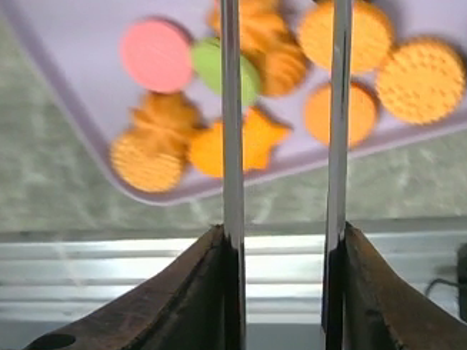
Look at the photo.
Does the orange cookie at (423, 80) sit sideways between the pink cookie at (156, 52) and the image's left edge?
[A] yes [B] no
B

Which direction, as seen by the camera, would carry the orange cookie at (423, 80) toward the golden cookie at (153, 173) rather than away from it: left or right?
[A] right [B] left
B

If you stood in front of the camera facing into its lens, which hand would be on the side of the pink cookie at (156, 52): right or left?
[A] right [B] left
A

